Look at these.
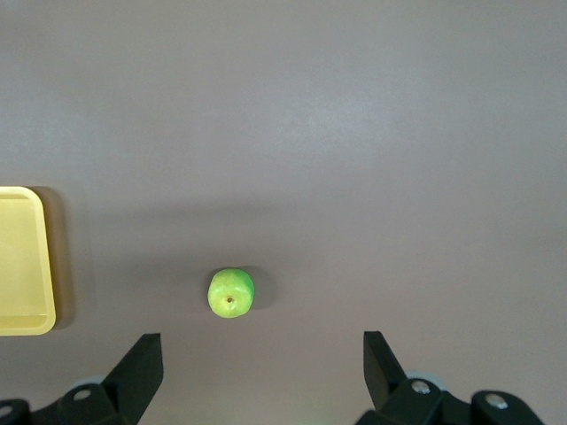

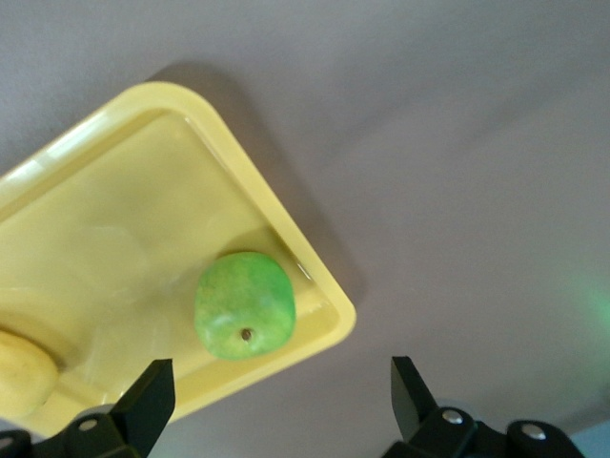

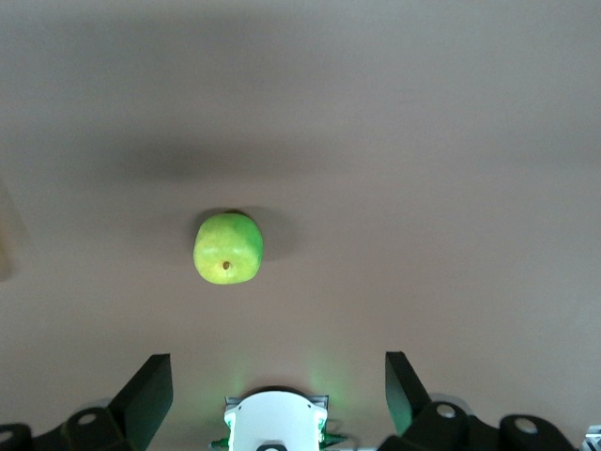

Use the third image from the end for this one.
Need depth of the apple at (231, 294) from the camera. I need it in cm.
55.6 cm
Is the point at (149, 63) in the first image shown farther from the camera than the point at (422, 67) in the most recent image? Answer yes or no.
yes
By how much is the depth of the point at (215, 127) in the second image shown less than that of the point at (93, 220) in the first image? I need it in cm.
38.1 cm
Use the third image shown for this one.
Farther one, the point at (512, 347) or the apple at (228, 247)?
the point at (512, 347)
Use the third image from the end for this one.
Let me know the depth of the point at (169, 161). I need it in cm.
58.6 cm
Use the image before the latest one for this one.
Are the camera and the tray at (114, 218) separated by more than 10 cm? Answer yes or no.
yes
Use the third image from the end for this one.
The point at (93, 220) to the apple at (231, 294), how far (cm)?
28.1 cm
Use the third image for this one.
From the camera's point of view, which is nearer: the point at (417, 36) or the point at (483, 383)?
the point at (417, 36)
